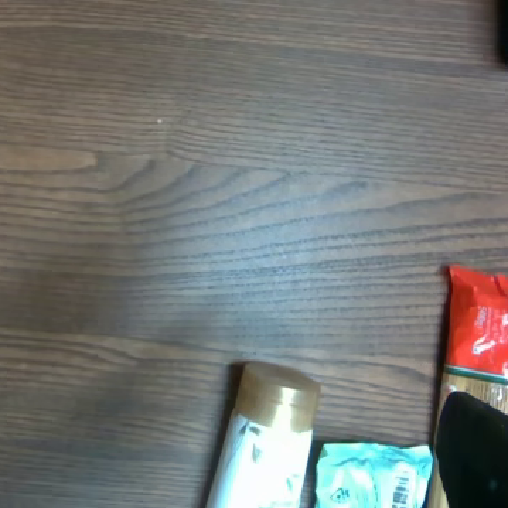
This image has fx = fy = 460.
Turn this picture through a half turn: is the mint-green packet located at (372, 474) then on the left or right of it?

left

Is the black-and-white barcode located at (401, 483) less or more of a hazard to an arm working on the left side of the view than to one on the right?

less

